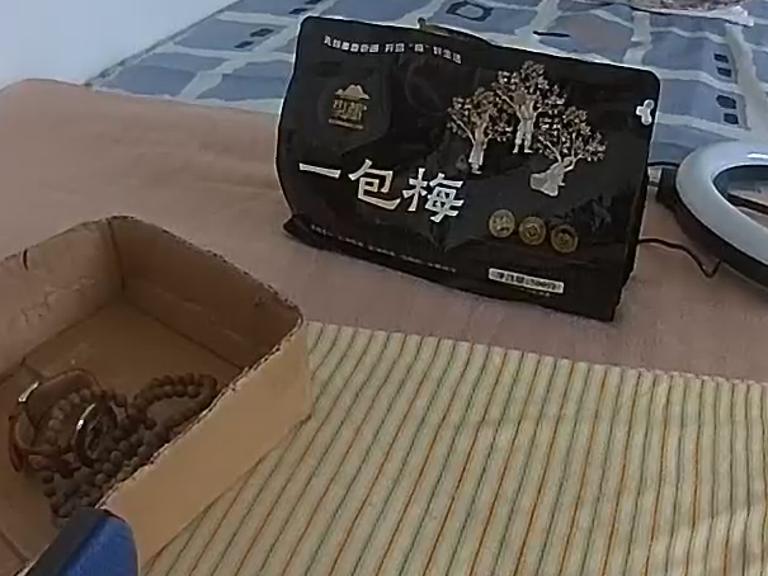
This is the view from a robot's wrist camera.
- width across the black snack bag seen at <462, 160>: 152mm
